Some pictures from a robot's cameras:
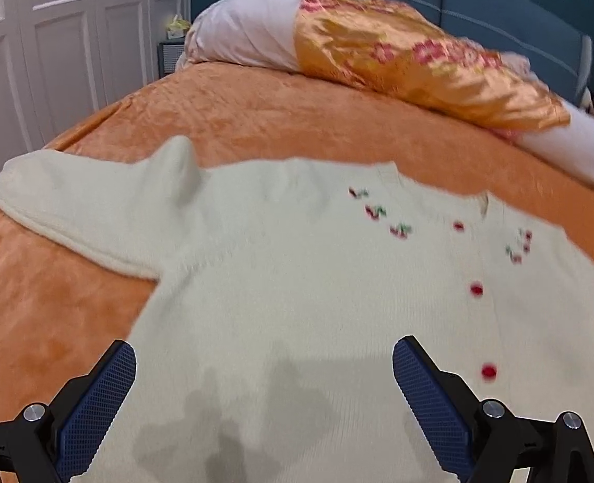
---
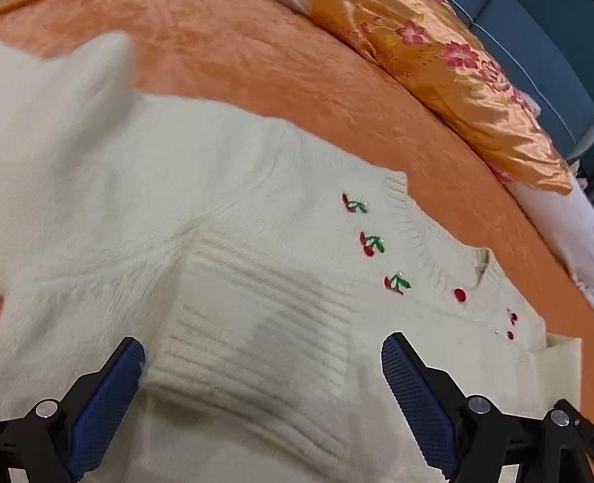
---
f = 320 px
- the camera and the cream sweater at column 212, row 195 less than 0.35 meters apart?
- Yes.
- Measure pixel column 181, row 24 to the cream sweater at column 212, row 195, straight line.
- 0.275 meters.
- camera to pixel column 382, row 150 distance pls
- 0.334 meters.
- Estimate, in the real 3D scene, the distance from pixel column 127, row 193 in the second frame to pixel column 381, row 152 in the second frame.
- 0.269 meters.
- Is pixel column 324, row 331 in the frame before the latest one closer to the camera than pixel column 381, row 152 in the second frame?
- Yes.
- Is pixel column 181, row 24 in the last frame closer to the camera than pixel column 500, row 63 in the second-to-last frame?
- Yes.
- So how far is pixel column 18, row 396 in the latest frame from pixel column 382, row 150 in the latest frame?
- 0.360 meters.
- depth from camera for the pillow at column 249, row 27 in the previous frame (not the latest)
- 0.695 meters.
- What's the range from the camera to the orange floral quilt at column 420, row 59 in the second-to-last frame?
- 0.624 meters.
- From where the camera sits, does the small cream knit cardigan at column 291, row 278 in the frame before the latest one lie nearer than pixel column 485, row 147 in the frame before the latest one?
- Yes.
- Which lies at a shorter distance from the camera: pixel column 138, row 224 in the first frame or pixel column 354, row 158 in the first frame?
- Pixel column 138, row 224 in the first frame.
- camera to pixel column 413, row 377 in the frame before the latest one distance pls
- 0.092 meters.
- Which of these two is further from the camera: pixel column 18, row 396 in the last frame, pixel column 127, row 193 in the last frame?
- Pixel column 127, row 193 in the last frame.
